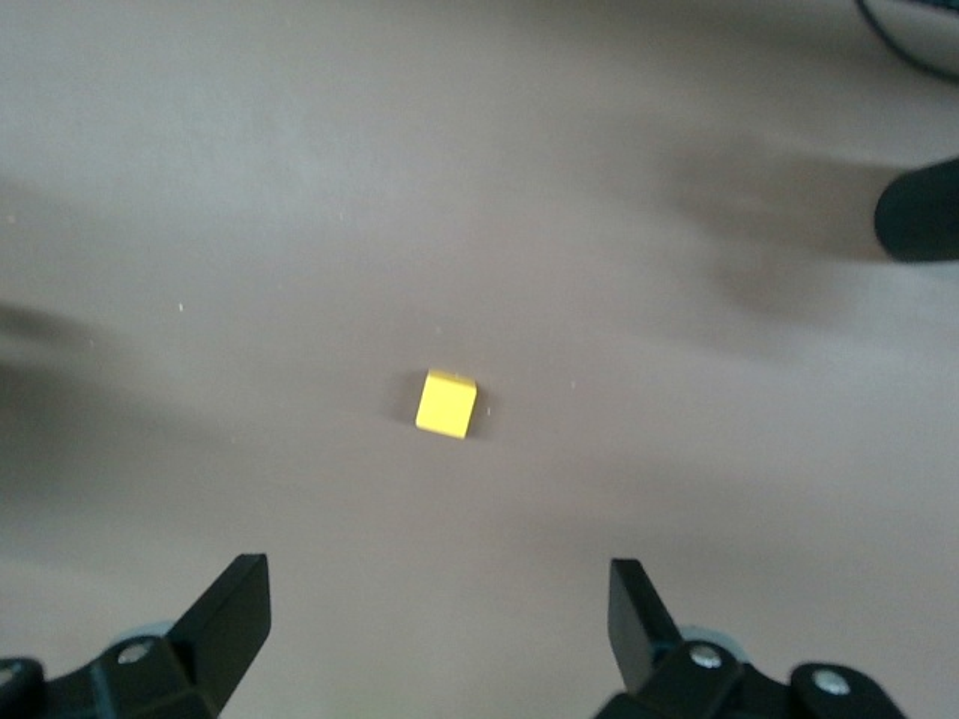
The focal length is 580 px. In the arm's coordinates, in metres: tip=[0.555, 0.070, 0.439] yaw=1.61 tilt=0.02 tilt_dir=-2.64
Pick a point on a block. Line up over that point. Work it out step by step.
Block: pixel (448, 402)
Spot straight below the gripper: (472, 380)
Gap right in the picture ≈ -0.022 m
Gap up in the picture ≈ -0.018 m
Picture right, in the arm's axes = (cos(yaw), sin(yaw)) = (cos(1.61), sin(1.61)) = (-0.039, 0.999)
Picture up, in the arm's axes = (-sin(yaw), cos(yaw)) = (-0.999, -0.039)
Move = gap right × picture right + gap up × picture up = -0.022 × (-0.039, 0.999) + (-0.018) × (-0.999, -0.039) = (0.019, -0.021) m
Target = tip + move = (0.555, 0.070) + (0.019, -0.021) = (0.574, 0.049) m
Distance to move = √(0.019² + (-0.021)²) = 0.028 m
Lined up before the move (within 0.02 m)? 0.028 ≥ 0.02, so no
